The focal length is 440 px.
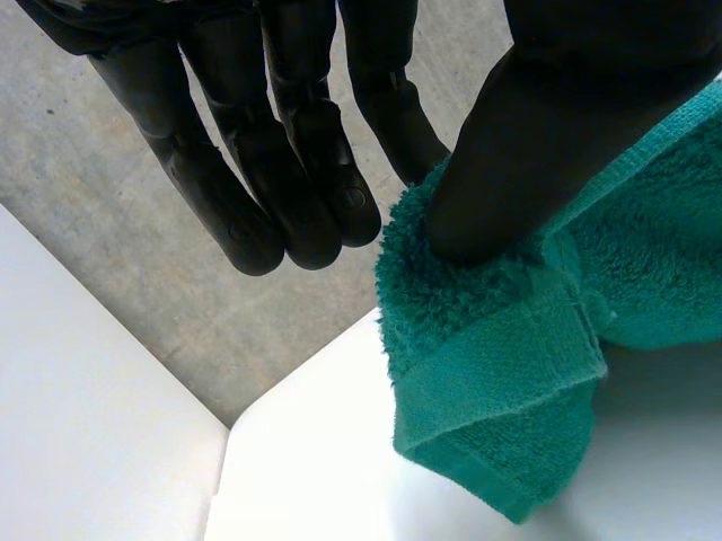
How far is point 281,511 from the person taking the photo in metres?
0.41

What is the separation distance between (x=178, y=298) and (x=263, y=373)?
6.56 inches

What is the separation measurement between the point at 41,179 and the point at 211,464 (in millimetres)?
421

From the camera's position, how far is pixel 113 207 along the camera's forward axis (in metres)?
0.58

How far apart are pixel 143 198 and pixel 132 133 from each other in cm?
8.4

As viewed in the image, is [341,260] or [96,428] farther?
[341,260]

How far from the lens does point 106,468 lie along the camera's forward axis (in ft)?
1.37

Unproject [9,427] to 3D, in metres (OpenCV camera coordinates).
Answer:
(-0.290, 0.127, 0.361)

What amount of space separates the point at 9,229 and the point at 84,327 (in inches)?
5.93

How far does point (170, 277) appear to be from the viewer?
61.4 centimetres

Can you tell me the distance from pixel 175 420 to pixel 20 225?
31.6 centimetres

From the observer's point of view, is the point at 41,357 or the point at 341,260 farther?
the point at 341,260

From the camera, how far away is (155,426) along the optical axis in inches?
20.42

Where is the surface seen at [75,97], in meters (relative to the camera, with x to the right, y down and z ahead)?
(-0.356, -0.219, 0.544)

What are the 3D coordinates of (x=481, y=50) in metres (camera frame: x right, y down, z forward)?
(0.168, -0.318, 0.622)

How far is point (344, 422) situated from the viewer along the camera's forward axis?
0.47 meters

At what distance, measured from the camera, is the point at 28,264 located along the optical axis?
51.9 centimetres

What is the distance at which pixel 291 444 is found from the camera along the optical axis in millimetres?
500

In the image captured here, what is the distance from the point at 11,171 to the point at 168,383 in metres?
0.33

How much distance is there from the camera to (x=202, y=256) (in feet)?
2.02
